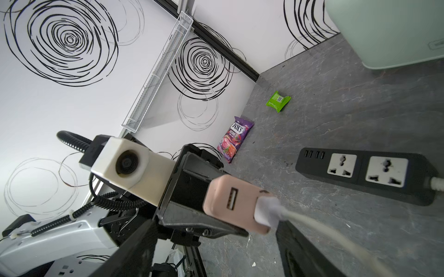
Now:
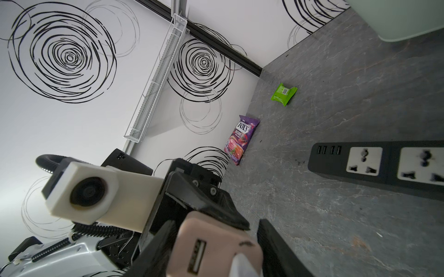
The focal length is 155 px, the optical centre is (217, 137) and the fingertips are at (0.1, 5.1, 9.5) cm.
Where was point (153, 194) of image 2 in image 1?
[168, 174]
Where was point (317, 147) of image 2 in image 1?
[304, 151]
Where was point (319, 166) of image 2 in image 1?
[305, 167]
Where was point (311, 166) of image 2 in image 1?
[298, 167]
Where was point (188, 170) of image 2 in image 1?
[198, 154]
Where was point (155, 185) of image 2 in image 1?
[170, 166]
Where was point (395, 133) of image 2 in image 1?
[367, 145]
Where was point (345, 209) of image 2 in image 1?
[323, 205]
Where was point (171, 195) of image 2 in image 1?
[189, 171]
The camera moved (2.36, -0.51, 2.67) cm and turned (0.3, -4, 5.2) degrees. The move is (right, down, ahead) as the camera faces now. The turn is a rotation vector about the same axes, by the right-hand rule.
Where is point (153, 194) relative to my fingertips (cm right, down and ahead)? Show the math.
Match in image 1: (168, 174)
Lens distortion: small
With the camera's turn undone = (168, 174) rotated by (-0.3, 4, -5.2) degrees = (183, 178)
Disparity in x = 183 - 153 = 30 px
Pixels from centre = 183 - 217 = -34 px
Depth = (focal length * move right - pixels from centre * move ahead) / disparity = (155 * 2.36 - (-34) * 2.67) / 30 = (365.8 - (-90.78)) / 30 = 456.58 / 30 = 15.2 cm
Right of the camera ~ -6.2 cm
Down from the camera ~ 5.2 cm
Offset = (right, down, depth) - fingertips = (-6.2, 5.2, 15.2) - (0.1, 5.1, 9.5) = (-6.3, 0.1, 5.7) cm
Between the fingers? no
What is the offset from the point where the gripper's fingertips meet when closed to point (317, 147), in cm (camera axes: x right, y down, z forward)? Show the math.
Match in image 1: (304, 151)
Lens distortion: small
With the camera's turn undone = (304, 151) rotated by (-0.3, 4, -5.2) degrees = (320, 144)
Disparity in x = 320 - 317 = 3 px, too small to triangulate
Depth by eye ~ 26.3 cm
Right of the camera ~ 16.9 cm
Down from the camera ~ 1.5 cm
Offset = (right, down, depth) - fingertips = (16.9, 1.5, 26.3) - (0.1, 5.1, 9.5) = (16.8, -3.6, 16.8) cm
Between the fingers? no
